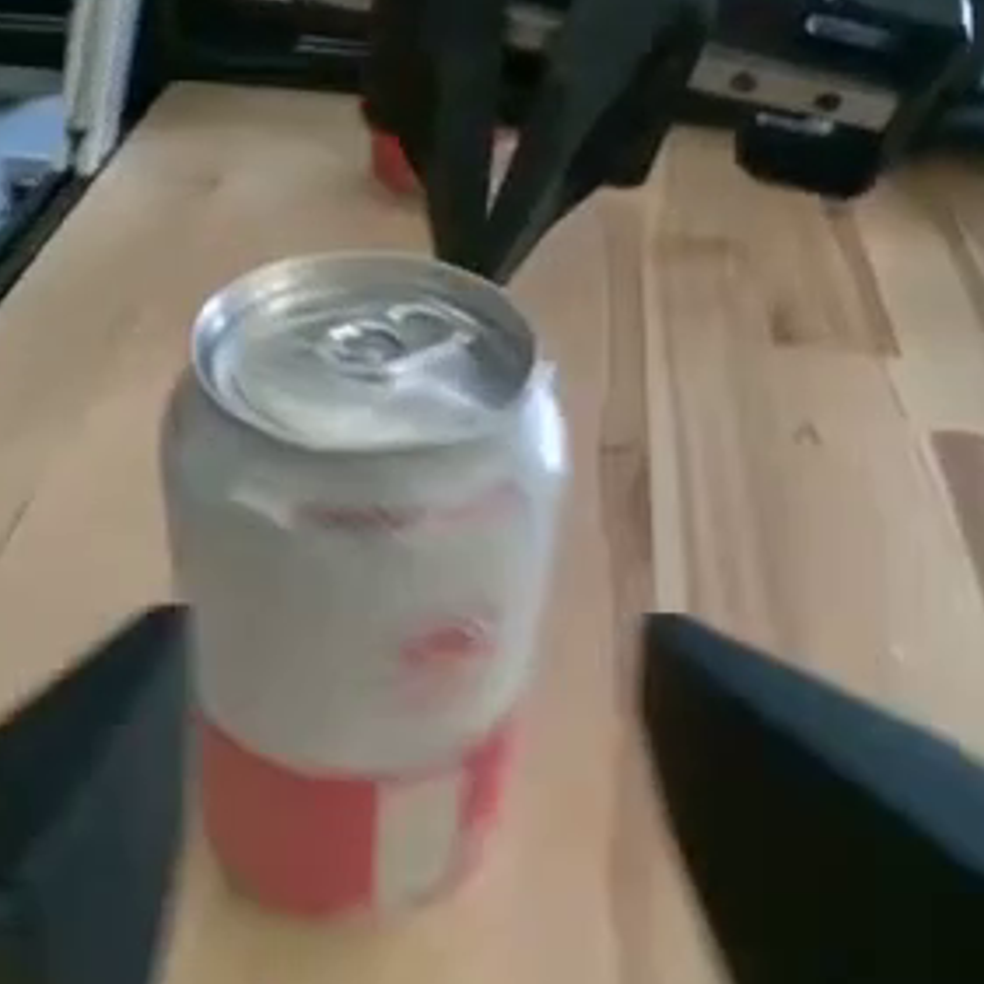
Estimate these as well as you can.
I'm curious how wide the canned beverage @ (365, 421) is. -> Approximately 2.2 in
